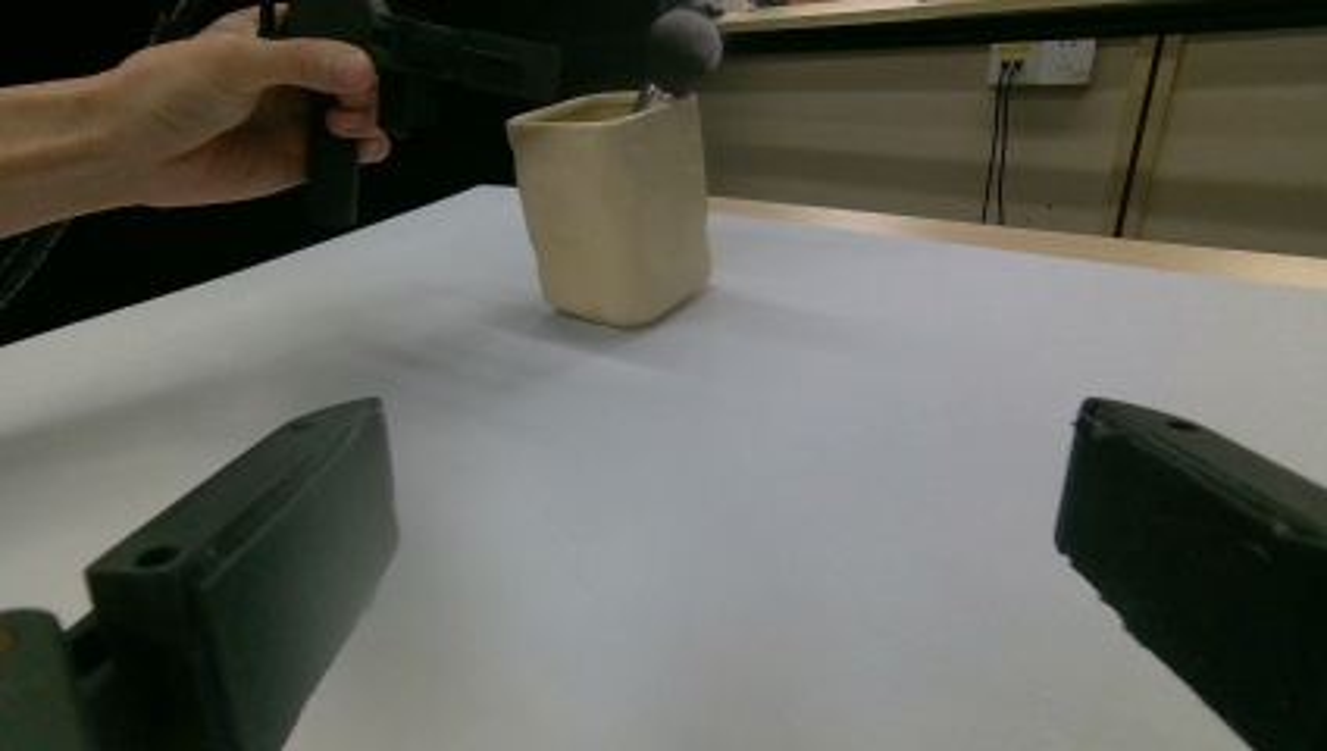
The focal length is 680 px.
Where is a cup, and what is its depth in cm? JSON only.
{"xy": [611, 161], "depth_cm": 31.6}
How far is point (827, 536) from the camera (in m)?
0.22
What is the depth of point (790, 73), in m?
1.54
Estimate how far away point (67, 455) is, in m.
0.32
